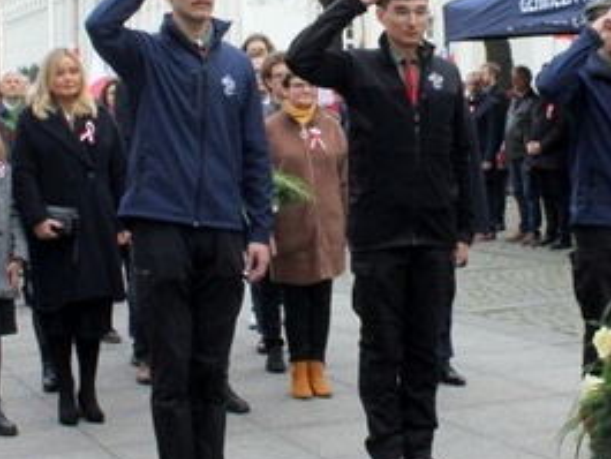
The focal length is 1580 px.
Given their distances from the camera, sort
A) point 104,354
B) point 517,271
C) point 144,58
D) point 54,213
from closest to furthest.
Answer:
point 144,58, point 54,213, point 104,354, point 517,271

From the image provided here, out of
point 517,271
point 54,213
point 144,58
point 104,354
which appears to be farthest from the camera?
point 517,271

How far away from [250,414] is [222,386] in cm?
254

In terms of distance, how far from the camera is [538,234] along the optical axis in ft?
62.3

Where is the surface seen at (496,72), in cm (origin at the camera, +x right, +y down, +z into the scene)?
(268, -220, 2197)

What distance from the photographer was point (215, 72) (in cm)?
623

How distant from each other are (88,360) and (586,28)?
137 inches

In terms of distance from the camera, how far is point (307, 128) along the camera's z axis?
9873 mm

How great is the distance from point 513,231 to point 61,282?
12.6 metres

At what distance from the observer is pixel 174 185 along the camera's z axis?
607cm

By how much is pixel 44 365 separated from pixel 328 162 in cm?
214

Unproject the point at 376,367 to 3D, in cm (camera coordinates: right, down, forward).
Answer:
(30, 58, 671)

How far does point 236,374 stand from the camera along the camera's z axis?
33.2 feet

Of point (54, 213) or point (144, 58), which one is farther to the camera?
point (54, 213)

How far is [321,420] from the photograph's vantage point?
335 inches

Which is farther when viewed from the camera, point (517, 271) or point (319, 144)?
point (517, 271)

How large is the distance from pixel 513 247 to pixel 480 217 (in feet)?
35.3

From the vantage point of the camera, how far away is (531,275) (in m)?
15.3

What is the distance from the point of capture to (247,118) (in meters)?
6.37

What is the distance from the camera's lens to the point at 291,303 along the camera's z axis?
937cm

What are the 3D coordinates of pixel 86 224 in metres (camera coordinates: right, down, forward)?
(-1.18, -0.03, 8.72)

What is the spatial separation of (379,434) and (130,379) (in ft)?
11.9

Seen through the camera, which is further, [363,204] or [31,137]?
[31,137]
